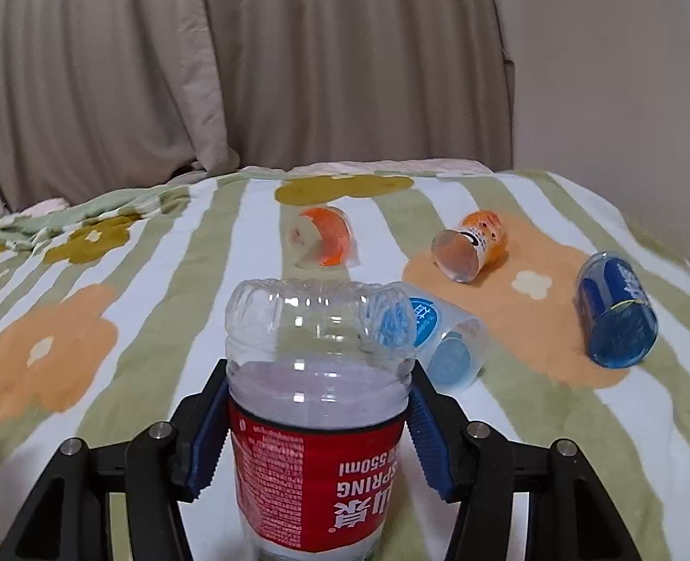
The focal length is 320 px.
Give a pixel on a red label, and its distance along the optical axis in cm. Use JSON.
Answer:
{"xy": [316, 430], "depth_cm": 7.2}

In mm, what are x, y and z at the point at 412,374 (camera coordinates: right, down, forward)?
(22, 30, 100)

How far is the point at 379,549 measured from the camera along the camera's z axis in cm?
10.5

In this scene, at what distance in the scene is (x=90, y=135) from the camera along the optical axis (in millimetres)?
789

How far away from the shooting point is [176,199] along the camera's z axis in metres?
0.614

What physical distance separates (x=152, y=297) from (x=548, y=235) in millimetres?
484

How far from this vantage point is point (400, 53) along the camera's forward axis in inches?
32.45

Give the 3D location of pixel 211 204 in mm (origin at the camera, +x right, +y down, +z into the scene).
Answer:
(-245, -143, 551)

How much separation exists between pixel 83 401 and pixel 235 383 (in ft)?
0.652

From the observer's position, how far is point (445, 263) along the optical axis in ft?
1.054

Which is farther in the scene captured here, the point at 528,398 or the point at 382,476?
the point at 528,398

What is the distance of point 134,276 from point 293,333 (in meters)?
0.390

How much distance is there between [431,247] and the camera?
1.069 feet

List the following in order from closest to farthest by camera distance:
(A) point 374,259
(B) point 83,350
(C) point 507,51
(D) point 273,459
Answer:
(D) point 273,459 → (B) point 83,350 → (A) point 374,259 → (C) point 507,51

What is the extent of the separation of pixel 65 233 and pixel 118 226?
219 mm

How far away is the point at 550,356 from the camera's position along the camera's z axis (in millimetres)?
198

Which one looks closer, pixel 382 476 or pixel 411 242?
pixel 382 476

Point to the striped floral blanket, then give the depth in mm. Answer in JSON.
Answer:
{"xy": [72, 403], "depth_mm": 168}

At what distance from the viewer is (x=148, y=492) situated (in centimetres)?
4.7
